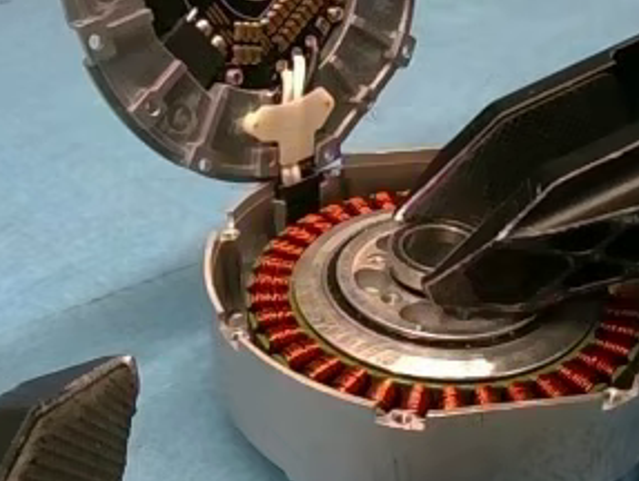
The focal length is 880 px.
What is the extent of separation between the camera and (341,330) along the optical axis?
0.16m

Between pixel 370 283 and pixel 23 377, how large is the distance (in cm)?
8.2

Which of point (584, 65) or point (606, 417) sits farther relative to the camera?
point (584, 65)

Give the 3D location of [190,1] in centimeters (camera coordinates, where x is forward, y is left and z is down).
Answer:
(17.6, 2.6, -4.8)

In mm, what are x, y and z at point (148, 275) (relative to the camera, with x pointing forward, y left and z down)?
(227, 44, 9)

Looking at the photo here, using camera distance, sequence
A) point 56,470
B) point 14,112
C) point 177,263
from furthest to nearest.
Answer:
point 14,112 → point 177,263 → point 56,470

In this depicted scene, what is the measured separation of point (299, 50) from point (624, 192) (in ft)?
0.28

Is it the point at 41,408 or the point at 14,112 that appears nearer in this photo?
the point at 41,408

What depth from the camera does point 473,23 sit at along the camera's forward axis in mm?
379

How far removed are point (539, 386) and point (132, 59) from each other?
3.73 inches

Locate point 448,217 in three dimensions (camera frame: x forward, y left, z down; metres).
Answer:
(0.176, -0.026, -0.005)

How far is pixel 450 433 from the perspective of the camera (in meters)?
0.13

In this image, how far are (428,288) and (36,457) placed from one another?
0.319 ft

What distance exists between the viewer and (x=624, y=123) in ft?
0.58

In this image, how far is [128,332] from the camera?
207mm

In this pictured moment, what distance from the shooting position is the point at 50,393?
85 mm

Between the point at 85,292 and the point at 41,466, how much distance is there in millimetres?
148

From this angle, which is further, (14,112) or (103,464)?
(14,112)

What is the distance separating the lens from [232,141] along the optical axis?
0.611ft

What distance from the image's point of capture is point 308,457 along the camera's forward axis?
0.478ft

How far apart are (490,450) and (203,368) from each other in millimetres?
81

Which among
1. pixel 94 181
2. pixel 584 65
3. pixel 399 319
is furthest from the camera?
pixel 94 181

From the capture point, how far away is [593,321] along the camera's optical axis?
15.8cm
